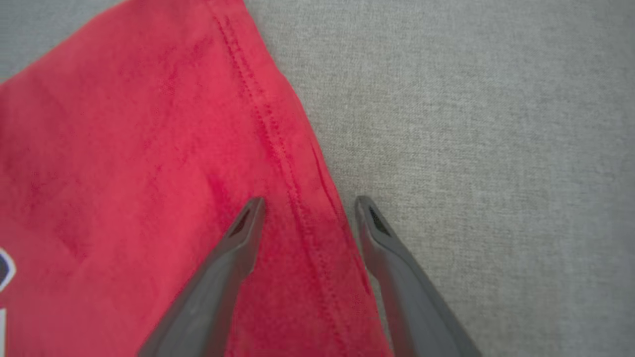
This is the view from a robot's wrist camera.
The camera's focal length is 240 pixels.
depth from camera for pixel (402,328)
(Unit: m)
0.062m
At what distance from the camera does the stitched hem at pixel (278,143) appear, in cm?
10.9cm
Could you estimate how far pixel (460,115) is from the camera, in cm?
10.6cm
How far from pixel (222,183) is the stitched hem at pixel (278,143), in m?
0.031m
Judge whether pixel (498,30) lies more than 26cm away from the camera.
no
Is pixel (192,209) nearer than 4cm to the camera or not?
no
